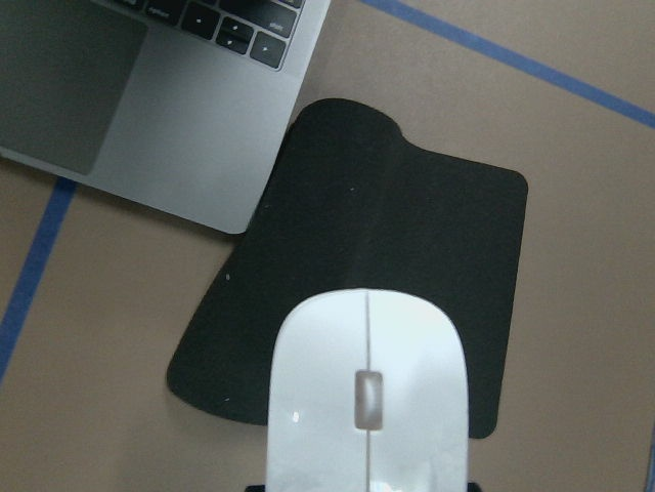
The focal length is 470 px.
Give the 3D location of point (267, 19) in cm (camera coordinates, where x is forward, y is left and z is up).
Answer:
(26.5, 3.3, 12.7)

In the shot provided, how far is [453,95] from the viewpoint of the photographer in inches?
11.64

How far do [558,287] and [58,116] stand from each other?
305 millimetres

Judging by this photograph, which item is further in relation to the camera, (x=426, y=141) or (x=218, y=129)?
(x=426, y=141)

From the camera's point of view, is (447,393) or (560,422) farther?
(560,422)

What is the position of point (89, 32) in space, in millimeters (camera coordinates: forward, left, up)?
(244, 123, 111)

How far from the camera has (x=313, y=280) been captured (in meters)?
0.249

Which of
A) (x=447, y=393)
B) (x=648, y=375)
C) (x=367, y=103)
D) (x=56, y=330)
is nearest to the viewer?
(x=447, y=393)

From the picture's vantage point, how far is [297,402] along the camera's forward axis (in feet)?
0.402

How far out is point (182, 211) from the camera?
25.1 cm

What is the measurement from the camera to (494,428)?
0.289 meters

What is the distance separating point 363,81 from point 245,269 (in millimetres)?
133

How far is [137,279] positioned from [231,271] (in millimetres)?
50

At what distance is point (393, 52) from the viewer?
289 mm

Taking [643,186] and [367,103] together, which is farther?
[643,186]

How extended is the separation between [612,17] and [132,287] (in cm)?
35.5

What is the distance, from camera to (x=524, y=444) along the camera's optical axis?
294 mm

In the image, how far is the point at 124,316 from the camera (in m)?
0.249

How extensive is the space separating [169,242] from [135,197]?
0.095 feet

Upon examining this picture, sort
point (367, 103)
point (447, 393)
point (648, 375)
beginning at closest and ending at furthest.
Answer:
point (447, 393), point (367, 103), point (648, 375)

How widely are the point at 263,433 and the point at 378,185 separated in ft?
0.490

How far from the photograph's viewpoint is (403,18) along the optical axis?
0.291 metres

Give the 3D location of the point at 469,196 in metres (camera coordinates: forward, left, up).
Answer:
(0.293, -0.087, 0.032)
